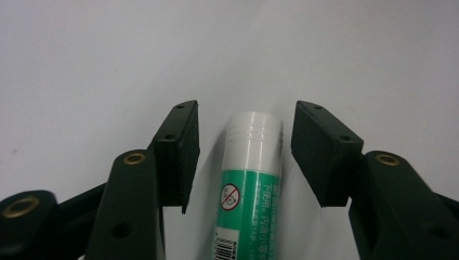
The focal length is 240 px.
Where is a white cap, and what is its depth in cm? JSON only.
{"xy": [253, 128], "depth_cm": 9.9}
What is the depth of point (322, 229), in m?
0.11
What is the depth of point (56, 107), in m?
0.13
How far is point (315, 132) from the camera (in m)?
0.09
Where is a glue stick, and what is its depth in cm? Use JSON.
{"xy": [246, 223], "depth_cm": 8.6}
